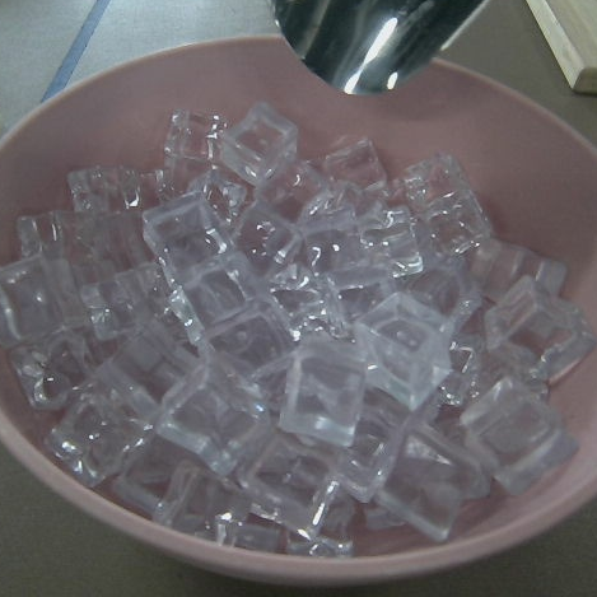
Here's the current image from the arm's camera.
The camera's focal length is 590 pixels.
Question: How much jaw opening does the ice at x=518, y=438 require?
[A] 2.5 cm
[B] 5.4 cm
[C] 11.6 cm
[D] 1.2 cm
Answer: A

